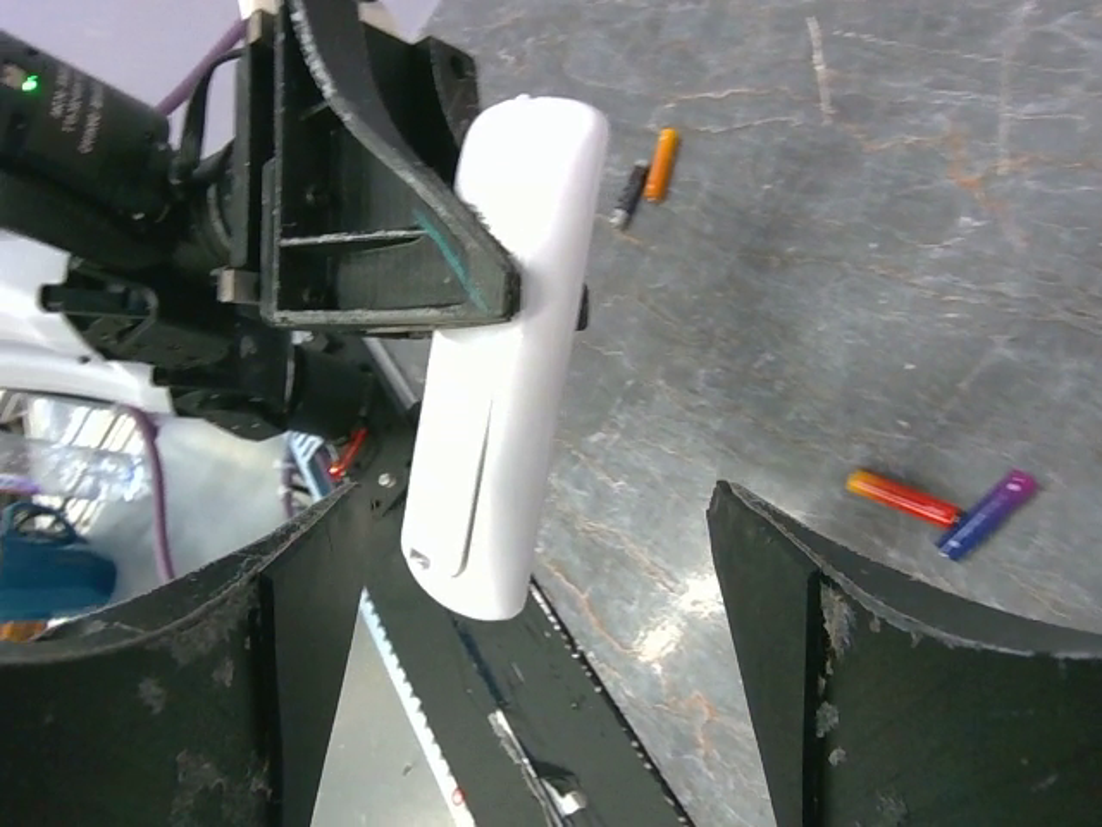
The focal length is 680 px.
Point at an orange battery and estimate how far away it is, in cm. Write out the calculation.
Pixel: (660, 173)
Opposite edges: (652, 200), (671, 130)
Apparent span = √((671 - 652)² + (200 - 130)²) = 73 px
Real span ≈ 4.4 cm
Depth = focal length × real span / apparent span = 680 × 4.4 / 73 = 41.0 cm
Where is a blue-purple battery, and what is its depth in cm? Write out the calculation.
Pixel: (1016, 486)
Opposite edges: (946, 553), (1029, 476)
Apparent span = √((1029 - 946)² + (553 - 476)²) = 113 px
Real span ≈ 4.3 cm
Depth = focal length × real span / apparent span = 680 × 4.3 / 113 = 25.9 cm
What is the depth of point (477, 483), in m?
0.178
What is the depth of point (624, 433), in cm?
38.1
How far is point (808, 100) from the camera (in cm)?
35.5
